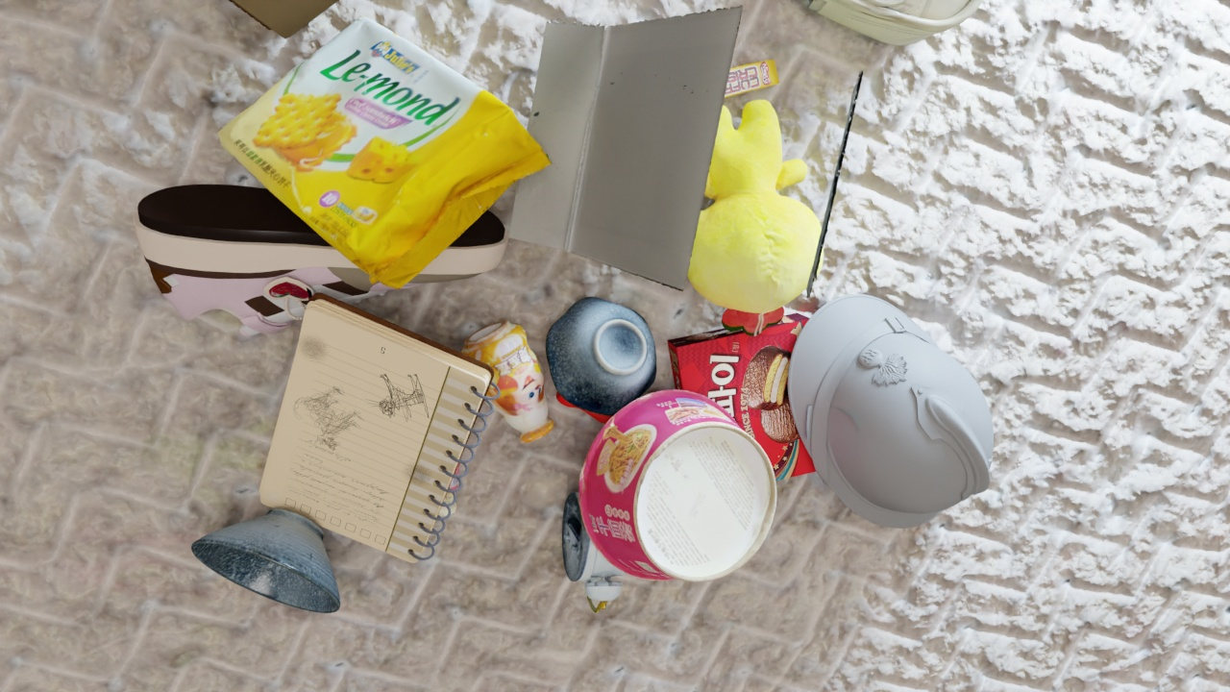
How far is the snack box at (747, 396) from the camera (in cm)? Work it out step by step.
Opposite edges: (778, 308), (778, 480)
Physical size ≈ 16.6 cm
Size in pixels = 480 - 308 = 172 px
Focal length ≈ 880 px
Depth = focal length × physical size / size in pixels = 880 × 16.6 / 172 = 84.9 cm
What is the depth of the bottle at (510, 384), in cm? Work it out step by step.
Opposite edges: (485, 326), (549, 432)
Physical size ≈ 11.2 cm
Size in pixels = √((549 - 485)² + (432 - 326)²) = 124 px
Depth = focal length × physical size / size in pixels = 880 × 11.2 / 124 = 79.5 cm
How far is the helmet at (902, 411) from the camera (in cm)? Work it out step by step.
Opposite edges: (888, 302), (888, 527)
Physical size ≈ 21.1 cm
Size in pixels = 527 - 302 = 225 px
Depth = focal length × physical size / size in pixels = 880 × 21.1 / 225 = 82.5 cm
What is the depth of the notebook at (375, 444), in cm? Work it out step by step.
Opposite edges: (409, 332), (329, 531)
Physical size ≈ 18.3 cm
Size in pixels = √((409 - 329)² + (531 - 332)²) = 214 px
Depth = focal length × physical size / size in pixels = 880 × 18.3 / 214 = 75.3 cm
